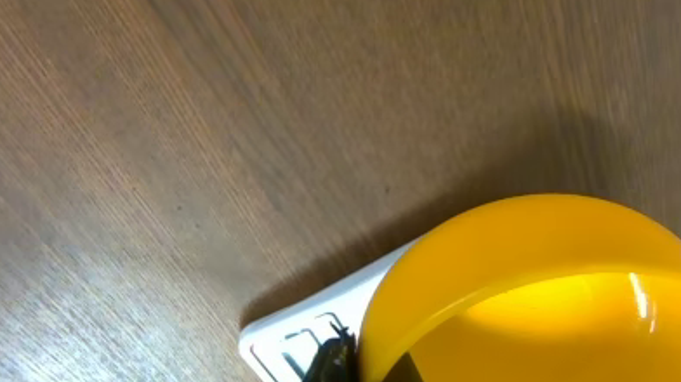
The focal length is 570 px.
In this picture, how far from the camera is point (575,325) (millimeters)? 105 mm
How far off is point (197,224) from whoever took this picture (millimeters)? 311 mm
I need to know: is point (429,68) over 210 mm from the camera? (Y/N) Y
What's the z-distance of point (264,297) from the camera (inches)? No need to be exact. 14 in
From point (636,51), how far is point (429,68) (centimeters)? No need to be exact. 13 cm
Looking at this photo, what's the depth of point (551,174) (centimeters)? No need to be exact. 35 cm
